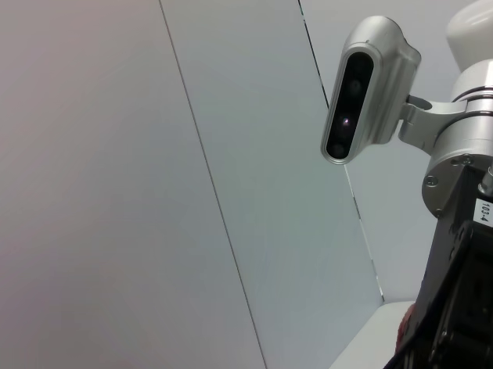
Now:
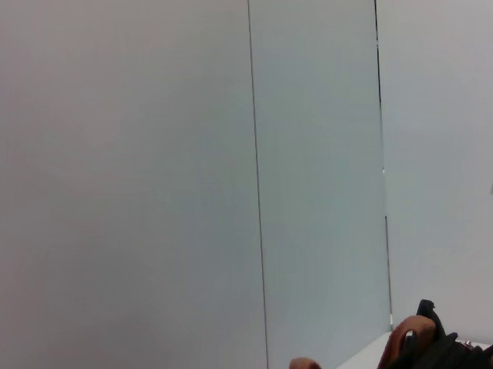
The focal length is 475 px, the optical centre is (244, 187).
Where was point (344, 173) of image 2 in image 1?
[304, 160]
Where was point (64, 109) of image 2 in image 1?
out of view
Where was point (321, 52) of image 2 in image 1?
[251, 47]
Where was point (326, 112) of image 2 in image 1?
[272, 105]
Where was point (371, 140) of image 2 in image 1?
[322, 121]
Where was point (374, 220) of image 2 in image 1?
[344, 198]
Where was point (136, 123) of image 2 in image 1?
[75, 166]
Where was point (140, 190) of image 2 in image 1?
[96, 232]
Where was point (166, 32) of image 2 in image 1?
[84, 64]
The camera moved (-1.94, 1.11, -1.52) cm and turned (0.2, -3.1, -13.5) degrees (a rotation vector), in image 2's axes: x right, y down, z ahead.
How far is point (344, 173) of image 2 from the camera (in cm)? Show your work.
Same point in image 1: (304, 160)
Lens distortion: small
Without the rotation = (304, 160) rotated by (-0.2, 3.1, 13.5) degrees = (335, 179)
Parallax in x = 335 - 344 = -9 px, too small to triangulate
Depth ≈ 83.8 cm
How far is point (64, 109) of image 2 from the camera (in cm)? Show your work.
Same point in image 1: out of view, so can't triangulate
Depth ≈ 43.1 cm
